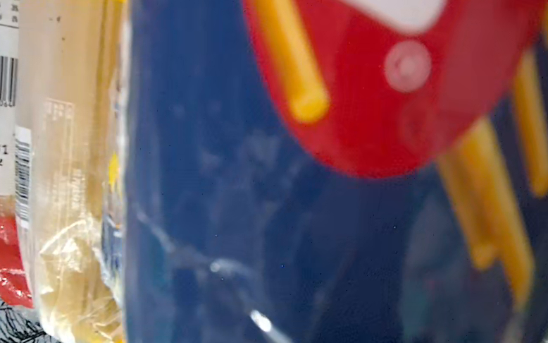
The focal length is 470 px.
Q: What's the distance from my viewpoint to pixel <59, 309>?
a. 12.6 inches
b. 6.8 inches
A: b
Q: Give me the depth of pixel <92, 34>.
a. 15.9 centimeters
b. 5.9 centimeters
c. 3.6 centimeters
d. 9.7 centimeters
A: a
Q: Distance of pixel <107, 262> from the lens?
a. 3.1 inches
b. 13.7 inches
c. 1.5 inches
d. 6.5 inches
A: d
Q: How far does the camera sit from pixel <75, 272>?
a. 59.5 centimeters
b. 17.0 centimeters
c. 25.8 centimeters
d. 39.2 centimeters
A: b
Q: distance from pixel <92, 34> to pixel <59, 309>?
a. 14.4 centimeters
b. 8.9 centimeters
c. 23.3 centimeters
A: b
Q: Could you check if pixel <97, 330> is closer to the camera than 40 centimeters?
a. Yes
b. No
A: a
